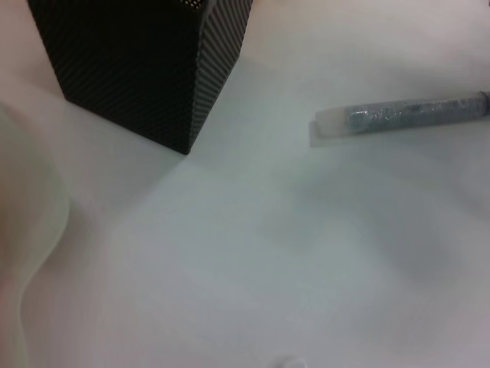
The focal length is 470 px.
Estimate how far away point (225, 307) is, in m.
0.22
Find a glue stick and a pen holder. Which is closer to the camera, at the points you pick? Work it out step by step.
Glue stick: pixel (406, 115), depth ≈ 25.5 cm
Pen holder: pixel (146, 69), depth ≈ 18.5 cm
Compare the depths: 18.5 < 25.5
Answer: pen holder
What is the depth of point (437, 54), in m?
0.29
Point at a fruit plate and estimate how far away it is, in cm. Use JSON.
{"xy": [23, 231], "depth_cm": 19.6}
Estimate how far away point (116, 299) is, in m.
0.21
